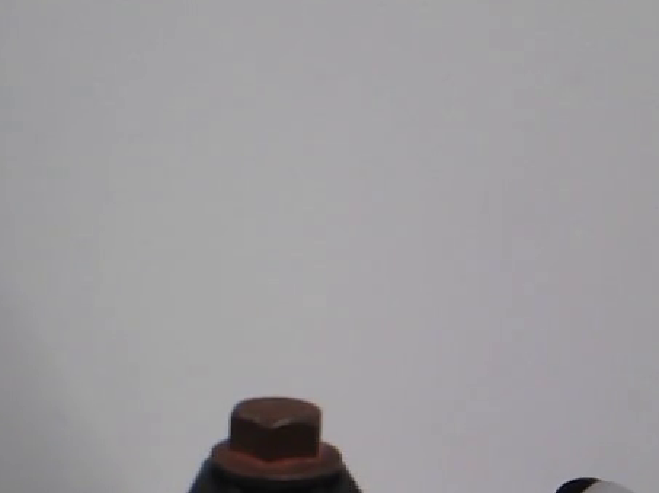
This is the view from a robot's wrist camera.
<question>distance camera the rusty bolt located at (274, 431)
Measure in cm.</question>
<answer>10.4 cm</answer>
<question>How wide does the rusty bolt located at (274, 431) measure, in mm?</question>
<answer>14 mm</answer>
